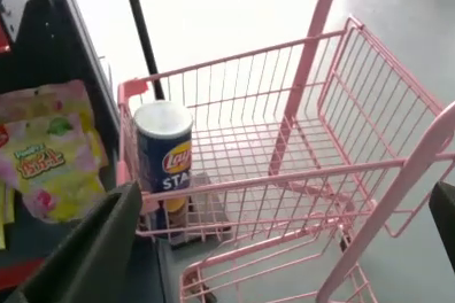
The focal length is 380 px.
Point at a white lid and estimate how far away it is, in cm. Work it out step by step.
Location: (162, 118)
Endpoints: (133, 119), (192, 119)
Apparent size = 192 - 133 = 59 px
Real size ~ 6.7 cm
Depth = focal length * real size / apparent size = 380 * 6.7 / 59 = 43.2 cm
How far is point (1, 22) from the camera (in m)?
0.389
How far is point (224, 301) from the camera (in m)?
1.168
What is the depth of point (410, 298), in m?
1.150
